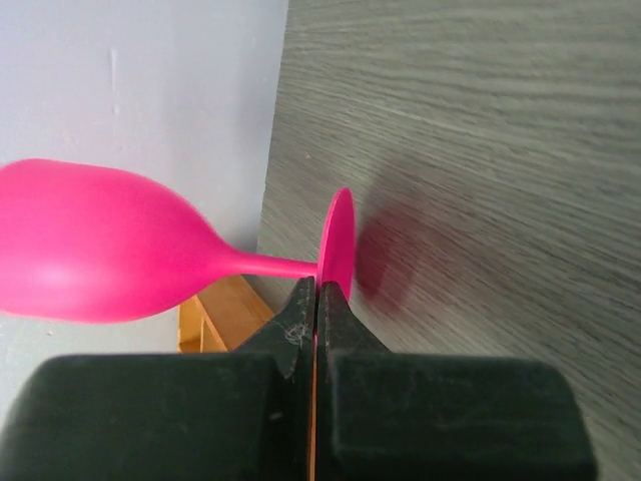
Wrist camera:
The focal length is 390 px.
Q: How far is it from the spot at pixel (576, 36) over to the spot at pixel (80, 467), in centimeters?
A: roughly 14.1 cm
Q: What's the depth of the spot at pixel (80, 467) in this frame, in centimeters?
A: Around 2.9 cm.
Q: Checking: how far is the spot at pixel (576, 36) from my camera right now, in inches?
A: The spot at pixel (576, 36) sits about 4.3 in away.
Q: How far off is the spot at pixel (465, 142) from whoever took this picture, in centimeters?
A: Estimated at 14.3 cm.
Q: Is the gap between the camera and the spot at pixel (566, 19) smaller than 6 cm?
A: no
